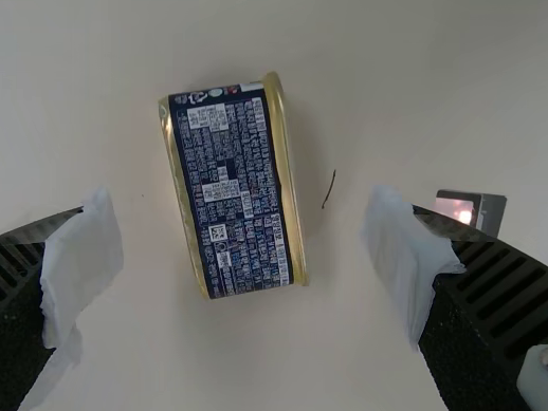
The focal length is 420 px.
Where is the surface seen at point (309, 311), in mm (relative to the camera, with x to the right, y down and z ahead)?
(22, 65, 255)

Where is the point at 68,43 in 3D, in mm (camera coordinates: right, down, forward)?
(-99, -78, 198)

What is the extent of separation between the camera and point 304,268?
0.19 meters

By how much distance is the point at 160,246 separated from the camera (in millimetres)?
228

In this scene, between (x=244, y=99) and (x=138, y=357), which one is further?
(x=138, y=357)

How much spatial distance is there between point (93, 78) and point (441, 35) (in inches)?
7.48

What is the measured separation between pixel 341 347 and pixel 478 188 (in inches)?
5.25

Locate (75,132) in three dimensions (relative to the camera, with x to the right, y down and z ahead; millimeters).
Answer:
(-100, -37, 207)

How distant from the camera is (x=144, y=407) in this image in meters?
0.24

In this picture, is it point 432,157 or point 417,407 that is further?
point 417,407

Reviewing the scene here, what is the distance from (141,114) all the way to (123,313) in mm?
110

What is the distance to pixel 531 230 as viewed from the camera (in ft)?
0.91

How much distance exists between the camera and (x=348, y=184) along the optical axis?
244 millimetres

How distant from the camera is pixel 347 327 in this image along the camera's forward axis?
10.36 inches

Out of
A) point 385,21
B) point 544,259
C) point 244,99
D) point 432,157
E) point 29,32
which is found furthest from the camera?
point 544,259

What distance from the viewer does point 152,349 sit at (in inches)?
9.39

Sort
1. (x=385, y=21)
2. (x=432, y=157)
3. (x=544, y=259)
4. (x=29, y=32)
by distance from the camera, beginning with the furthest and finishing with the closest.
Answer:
(x=544, y=259), (x=432, y=157), (x=385, y=21), (x=29, y=32)

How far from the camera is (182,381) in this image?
9.71 inches

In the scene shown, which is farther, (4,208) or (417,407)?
(417,407)

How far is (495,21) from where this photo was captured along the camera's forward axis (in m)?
0.24

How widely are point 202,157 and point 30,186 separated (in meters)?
0.10

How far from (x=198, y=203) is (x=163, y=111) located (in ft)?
0.14

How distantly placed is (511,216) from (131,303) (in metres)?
0.24
